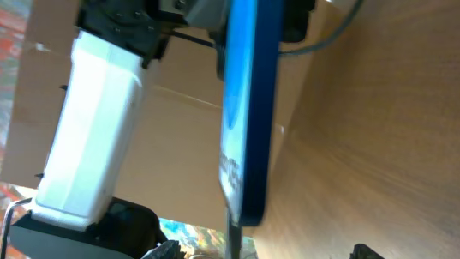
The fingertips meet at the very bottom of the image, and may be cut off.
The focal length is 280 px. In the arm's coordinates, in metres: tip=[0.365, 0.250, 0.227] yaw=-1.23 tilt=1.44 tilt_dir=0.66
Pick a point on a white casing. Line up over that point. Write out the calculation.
White casing: pixel (110, 81)
Where the gripper would land: right of the picture
Error right in the picture ≈ -0.077 m
Error up in the picture ≈ 0.165 m
Picture right, in the arm's axes = (cos(yaw), sin(yaw)) = (cos(-1.23), sin(-1.23)) = (0.334, -0.942)
Picture up, in the arm's axes = (-sin(yaw), cos(yaw)) = (0.942, 0.334)
Move = error right × picture right + error up × picture up = -0.077 × (0.334, -0.942) + 0.165 × (0.942, 0.334) = (0.130, 0.128) m
Target = tip + move = (0.365, 0.250) + (0.130, 0.128) = (0.495, 0.378) m
Length of the move = √(0.130² + 0.128²) = 0.182 m
Lined up before the move (within 0.02 m)? 0.182 ≥ 0.02, so no
